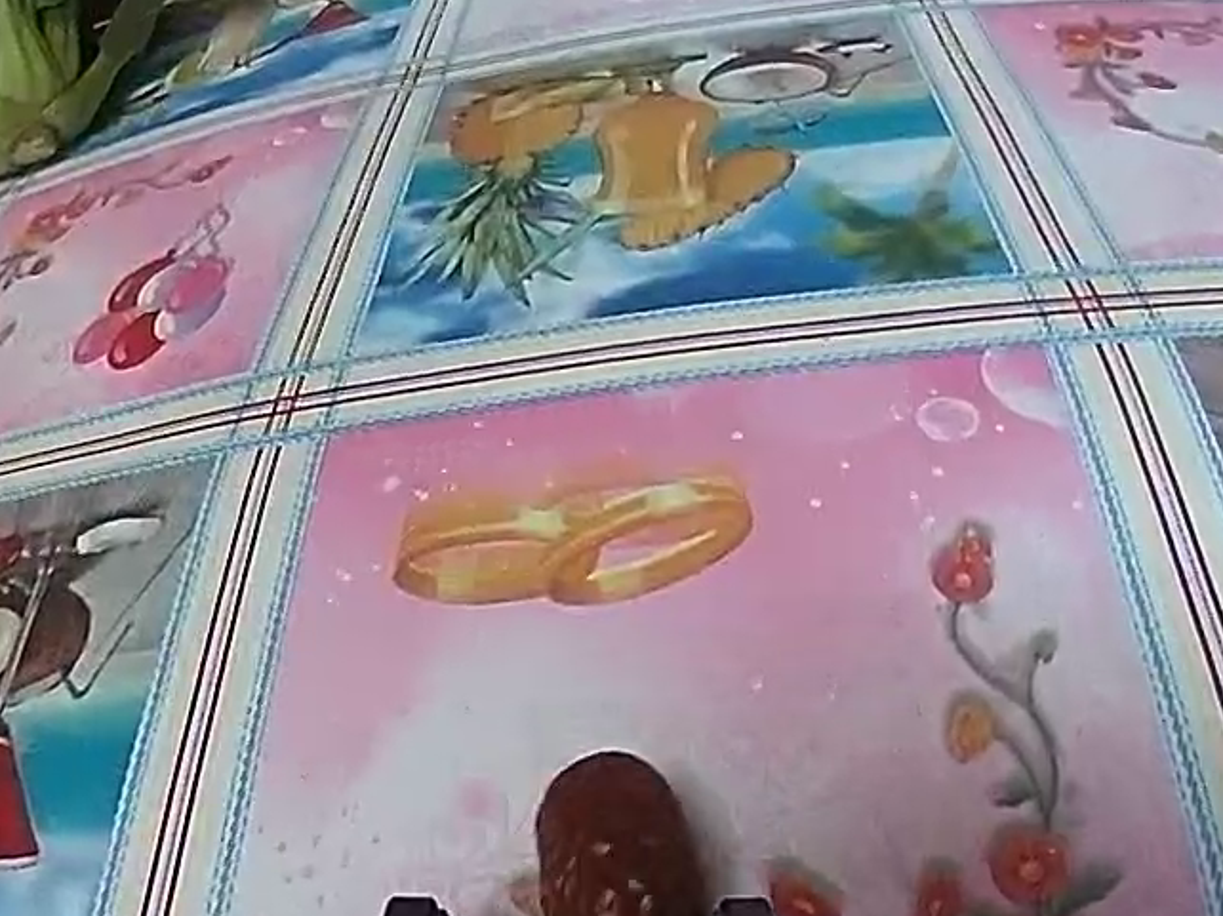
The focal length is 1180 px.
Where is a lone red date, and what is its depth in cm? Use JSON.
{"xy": [616, 896], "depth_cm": 12.1}
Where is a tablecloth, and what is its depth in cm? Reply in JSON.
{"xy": [726, 258], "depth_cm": 21.0}
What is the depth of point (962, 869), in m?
0.128
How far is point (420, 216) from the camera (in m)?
0.243
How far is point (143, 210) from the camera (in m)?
0.286
